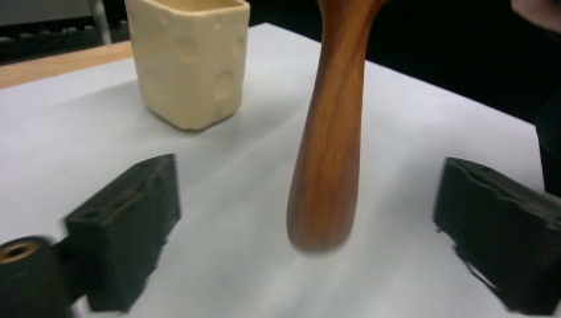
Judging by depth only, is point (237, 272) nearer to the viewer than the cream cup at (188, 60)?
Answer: Yep
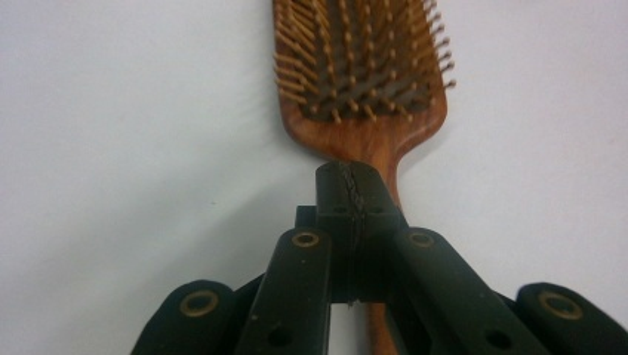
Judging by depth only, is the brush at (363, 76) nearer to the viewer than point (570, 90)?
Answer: Yep
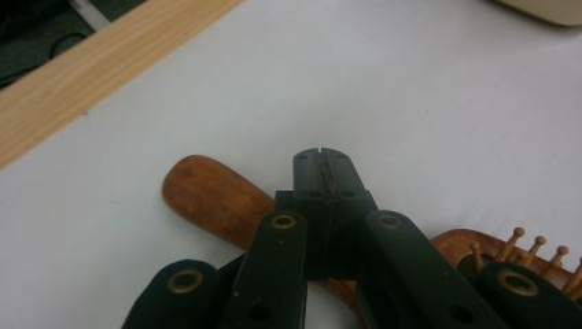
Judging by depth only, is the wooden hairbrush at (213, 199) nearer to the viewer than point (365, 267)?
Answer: Nope
